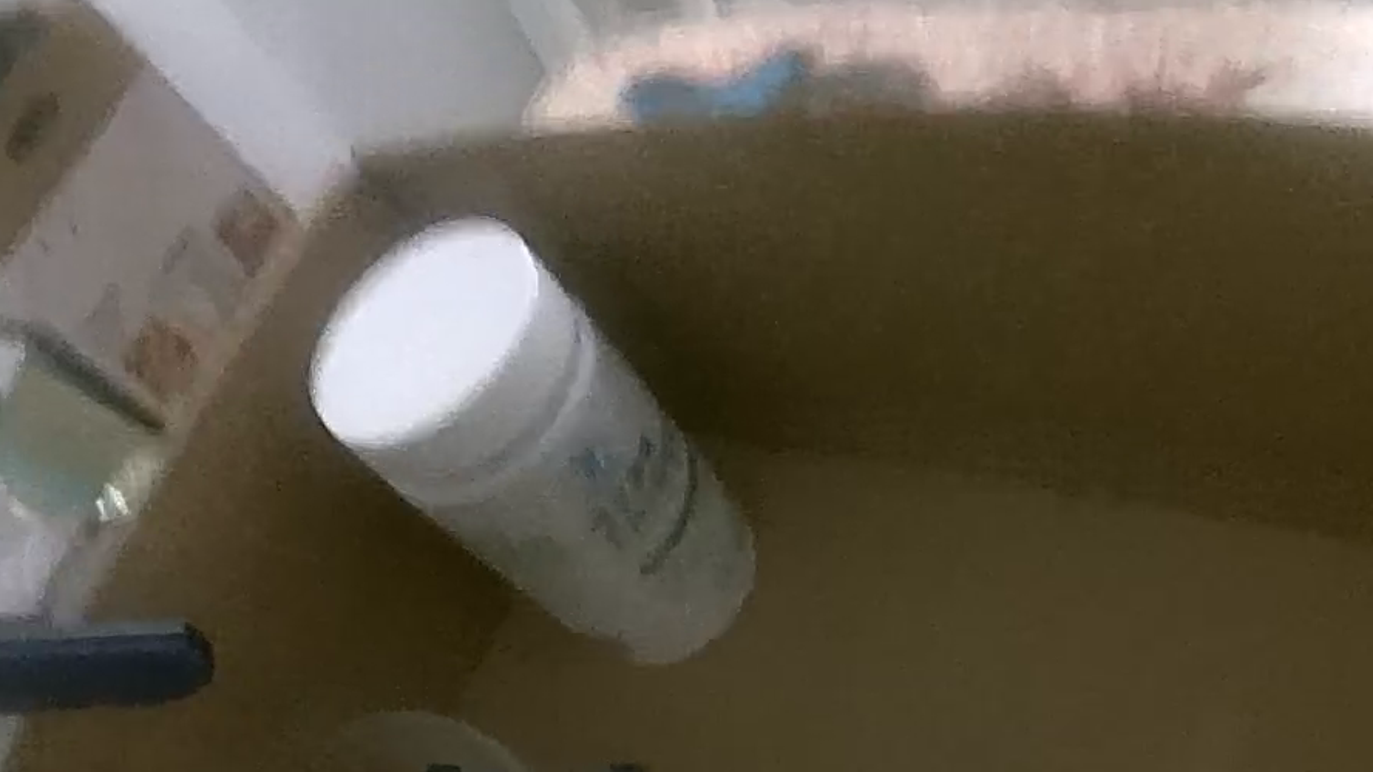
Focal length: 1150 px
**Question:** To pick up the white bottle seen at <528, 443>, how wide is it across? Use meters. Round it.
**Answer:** 0.05 m.

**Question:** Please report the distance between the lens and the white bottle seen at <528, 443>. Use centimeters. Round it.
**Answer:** 21 cm.

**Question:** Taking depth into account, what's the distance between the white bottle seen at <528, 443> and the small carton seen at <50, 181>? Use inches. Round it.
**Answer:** 43 in.

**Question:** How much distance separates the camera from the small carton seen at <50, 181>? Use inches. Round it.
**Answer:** 44 in.

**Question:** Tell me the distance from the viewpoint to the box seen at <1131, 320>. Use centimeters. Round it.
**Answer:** 19 cm.

